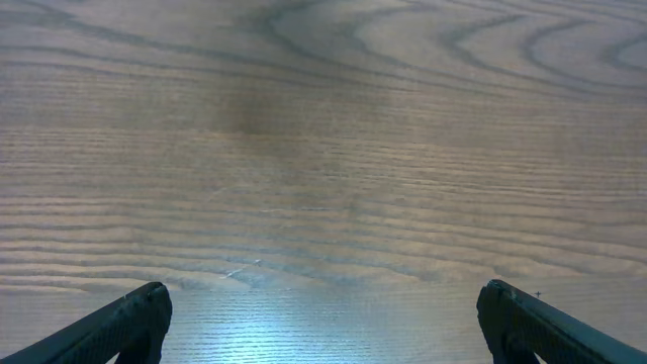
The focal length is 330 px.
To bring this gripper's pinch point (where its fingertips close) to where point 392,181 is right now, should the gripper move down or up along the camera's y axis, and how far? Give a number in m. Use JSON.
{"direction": "up", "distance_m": 0.035}

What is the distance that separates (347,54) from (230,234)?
21.1cm

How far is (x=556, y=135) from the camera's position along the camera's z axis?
1.174ft

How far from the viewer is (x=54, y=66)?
0.967 feet

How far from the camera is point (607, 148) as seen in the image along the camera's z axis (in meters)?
0.36

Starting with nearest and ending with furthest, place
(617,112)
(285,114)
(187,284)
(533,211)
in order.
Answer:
(187,284) → (285,114) → (533,211) → (617,112)

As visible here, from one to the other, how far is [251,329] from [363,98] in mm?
243

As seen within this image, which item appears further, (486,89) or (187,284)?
(486,89)

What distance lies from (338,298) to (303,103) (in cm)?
19.0

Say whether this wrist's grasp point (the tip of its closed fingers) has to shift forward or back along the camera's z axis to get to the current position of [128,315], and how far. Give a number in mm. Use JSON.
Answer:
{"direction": "back", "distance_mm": 20}

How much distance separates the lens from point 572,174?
35.5 centimetres

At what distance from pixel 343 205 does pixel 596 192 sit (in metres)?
0.28

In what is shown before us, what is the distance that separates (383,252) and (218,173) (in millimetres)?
173

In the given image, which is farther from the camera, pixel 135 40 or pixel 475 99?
pixel 475 99

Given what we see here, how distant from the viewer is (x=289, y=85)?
323 mm

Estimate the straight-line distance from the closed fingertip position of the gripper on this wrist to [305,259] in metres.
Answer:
0.22

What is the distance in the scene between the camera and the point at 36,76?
0.957 feet

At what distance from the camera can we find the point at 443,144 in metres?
0.34

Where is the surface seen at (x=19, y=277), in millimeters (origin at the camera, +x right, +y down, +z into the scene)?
(-257, 80, 272)

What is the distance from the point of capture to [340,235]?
1.029 ft

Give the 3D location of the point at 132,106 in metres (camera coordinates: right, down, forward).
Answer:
(-0.178, -0.070, 0.300)

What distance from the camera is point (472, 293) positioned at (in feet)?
1.07

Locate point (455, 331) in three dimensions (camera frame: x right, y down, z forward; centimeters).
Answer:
(12.6, 14.6, 31.9)

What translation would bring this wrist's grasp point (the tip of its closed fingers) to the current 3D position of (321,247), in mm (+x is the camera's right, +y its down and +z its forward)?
(-3, 27, 215)

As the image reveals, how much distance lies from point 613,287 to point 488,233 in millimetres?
154

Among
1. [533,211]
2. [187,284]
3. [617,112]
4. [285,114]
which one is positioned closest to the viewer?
[187,284]

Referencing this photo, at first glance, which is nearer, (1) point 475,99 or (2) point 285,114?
(2) point 285,114
